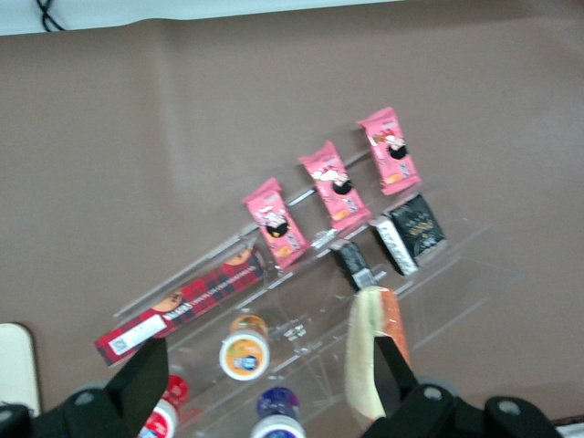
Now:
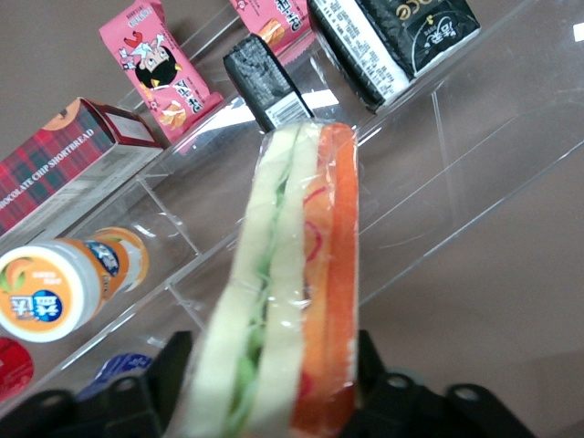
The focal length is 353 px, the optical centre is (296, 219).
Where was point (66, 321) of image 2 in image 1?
[257, 370]
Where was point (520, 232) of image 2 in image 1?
[459, 321]
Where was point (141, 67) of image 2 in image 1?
[269, 225]
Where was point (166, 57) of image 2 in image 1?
[284, 222]
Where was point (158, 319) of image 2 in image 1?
hidden
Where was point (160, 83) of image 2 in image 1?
[279, 234]
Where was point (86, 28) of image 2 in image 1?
[217, 181]
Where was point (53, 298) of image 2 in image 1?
[253, 359]
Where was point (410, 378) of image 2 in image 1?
on the gripper
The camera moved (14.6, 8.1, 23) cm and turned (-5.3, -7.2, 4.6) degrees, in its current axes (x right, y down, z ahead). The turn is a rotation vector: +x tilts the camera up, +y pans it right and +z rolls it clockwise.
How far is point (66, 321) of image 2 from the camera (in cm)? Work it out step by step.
Match in image 1: (257, 370)
Lens distortion: small
Corrected for the turn = (257, 370) rotated by (5.3, 7.2, -4.6) degrees = (313, 333)
Parallax in x = 313 - 66 = 247 px
Pixels from centre = 313 - 296 = 17 px
Depth = (focal length * move right - pixels from centre * move ahead) / parallax = (353 * 14.6 - 17 * 23) / 247 = (5153.8 - 391) / 247 = 4762.8 / 247 = 19.3 cm
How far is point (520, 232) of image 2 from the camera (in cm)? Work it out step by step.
Match in image 1: (459, 321)
Lens distortion: small
Corrected for the turn = (459, 321) rotated by (5.3, 7.2, -4.6) degrees = (519, 277)
Parallax in y = 277 - 232 = 45 px
Pixels from centre = 277 - 219 = 58 px
Depth = (focal length * move down - pixels from centre * move ahead) / parallax = (353 * 8.1 - 58 * 23) / 45 = (2859.3 - 1334) / 45 = 1525.3 / 45 = 33.9 cm
